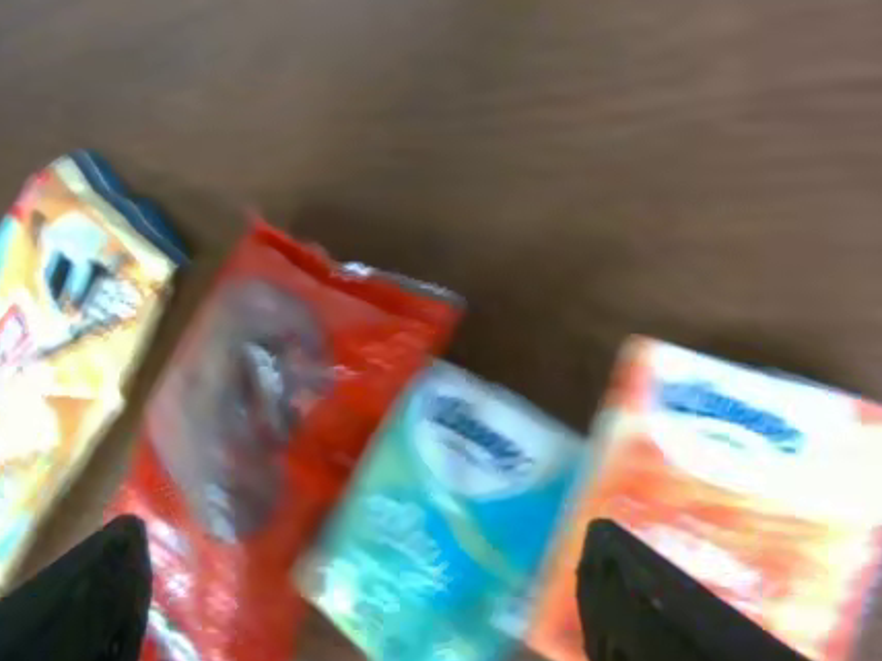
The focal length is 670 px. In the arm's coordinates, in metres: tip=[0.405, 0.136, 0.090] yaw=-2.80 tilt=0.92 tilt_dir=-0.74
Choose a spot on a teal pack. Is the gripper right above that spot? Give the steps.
Teal pack: at (439, 505)
Where the gripper would land: (528, 552)
Gap right in the image ≈ -0.021 m
Gap up in the image ≈ 0.011 m
Image right, in the arm's axes = (cos(yaw), sin(yaw)) = (cos(-2.80), sin(-2.80)) = (-0.942, -0.335)
Image up, in the arm's axes = (-sin(yaw), cos(yaw)) = (0.335, -0.942)
Move = gap right × image right + gap up × image up = -0.021 × (-0.942, -0.335) + 0.011 × (0.335, -0.942) = (0.023, -0.003) m
New position = tip + move = (0.405, 0.136) + (0.023, -0.003) = (0.428, 0.133) m
Length of the move = √(0.023² + (-0.003)²) = 0.023 m
Lined up (within 0.02 m)? 0.023 ≥ 0.02, so no
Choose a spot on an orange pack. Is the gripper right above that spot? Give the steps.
Orange pack: at (738, 495)
Where the gripper would land: (528, 552)
Gap right in the image ≈ 0.044 m
Gap up in the image ≈ 0.011 m
Image right, in the arm's axes = (cos(yaw), sin(yaw)) = (cos(-2.80), sin(-2.80)) = (-0.942, -0.335)
Image up, in the arm's axes = (-sin(yaw), cos(yaw)) = (0.335, -0.942)
Move = gap right × image right + gap up × image up = 0.044 × (-0.942, -0.335) + 0.011 × (0.335, -0.942) = (-0.038, -0.025) m
New position = tip + move = (0.405, 0.136) + (-0.038, -0.025) = (0.367, 0.111) m
Length of the move = √((-0.038)² + (-0.025)²) = 0.045 m
Lined up (within 0.02 m)? 0.045 ≥ 0.02, so no
